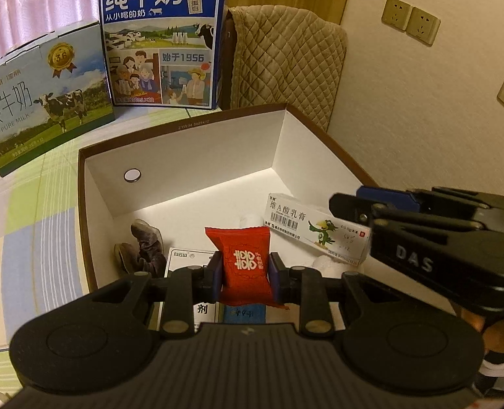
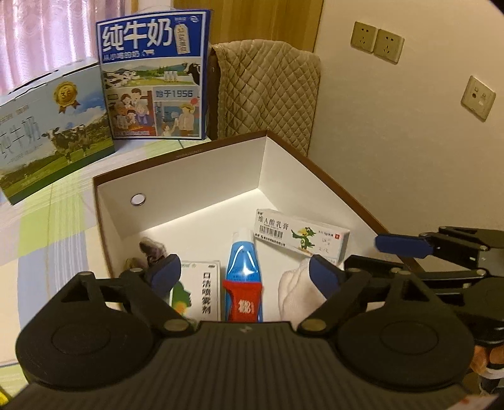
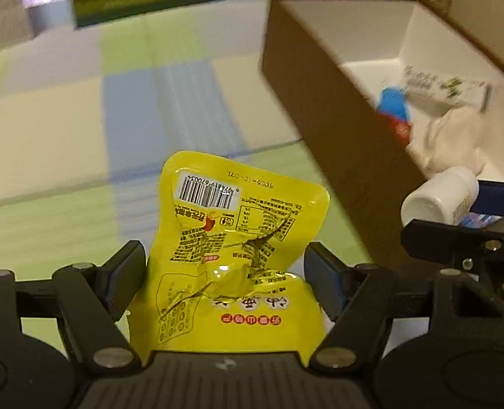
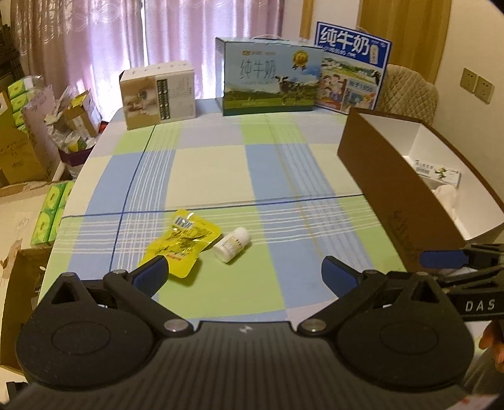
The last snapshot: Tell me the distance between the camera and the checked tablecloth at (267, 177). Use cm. 41.5 cm
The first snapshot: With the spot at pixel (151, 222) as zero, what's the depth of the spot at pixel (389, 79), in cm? 26.1 cm
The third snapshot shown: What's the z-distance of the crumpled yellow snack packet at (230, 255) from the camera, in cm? 15.0 cm
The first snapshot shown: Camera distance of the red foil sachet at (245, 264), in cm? 13.8 cm
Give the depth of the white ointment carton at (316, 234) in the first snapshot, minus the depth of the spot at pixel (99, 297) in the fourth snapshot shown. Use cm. 16.0 cm
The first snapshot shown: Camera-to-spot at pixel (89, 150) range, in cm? 18.8 cm
